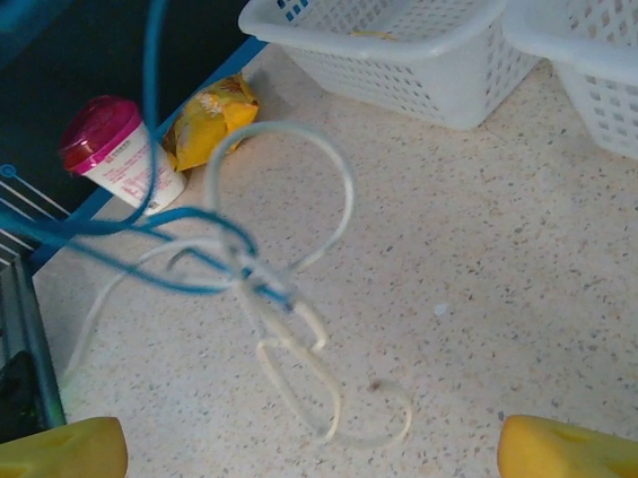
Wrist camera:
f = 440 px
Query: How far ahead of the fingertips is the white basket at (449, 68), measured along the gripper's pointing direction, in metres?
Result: 0.224 m along the approach axis.
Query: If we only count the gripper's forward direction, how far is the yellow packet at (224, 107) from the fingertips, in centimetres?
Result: Around 42.2 cm forward.
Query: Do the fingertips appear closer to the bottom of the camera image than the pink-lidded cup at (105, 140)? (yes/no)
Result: Yes.
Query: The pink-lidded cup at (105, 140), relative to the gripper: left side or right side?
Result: Left, judging by the image.
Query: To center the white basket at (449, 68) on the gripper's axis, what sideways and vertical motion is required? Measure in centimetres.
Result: You'd move 8.5 cm to the right and 6.7 cm up.
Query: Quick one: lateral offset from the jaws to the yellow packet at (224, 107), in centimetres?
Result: Looks like 8.7 cm to the left.
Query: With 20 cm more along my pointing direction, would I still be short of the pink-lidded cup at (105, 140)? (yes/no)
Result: Yes
